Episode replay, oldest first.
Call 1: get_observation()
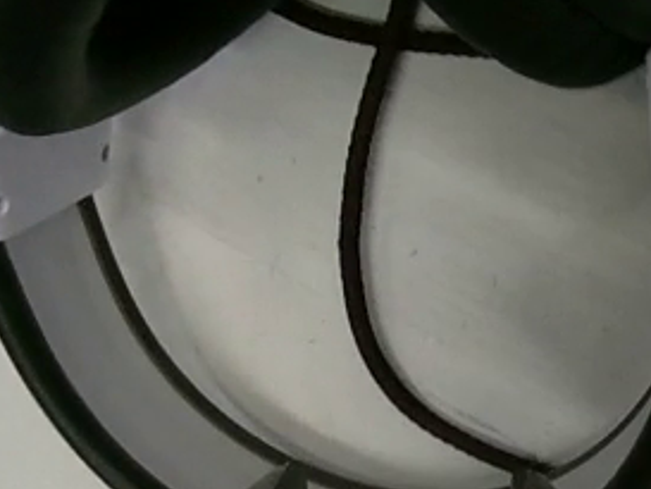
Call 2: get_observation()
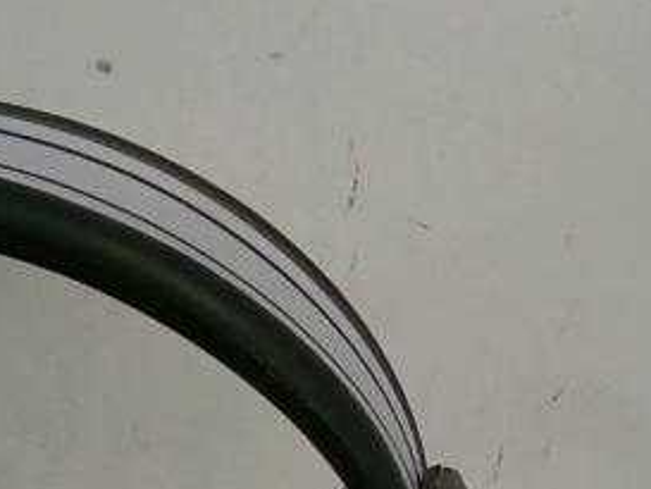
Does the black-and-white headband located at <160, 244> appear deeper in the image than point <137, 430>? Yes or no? No.
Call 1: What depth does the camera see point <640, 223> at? 17.8 cm.
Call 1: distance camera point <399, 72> 19.8 cm.
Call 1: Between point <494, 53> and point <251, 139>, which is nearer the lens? Point <494, 53>.
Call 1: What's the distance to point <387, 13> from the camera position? 19.6 cm.
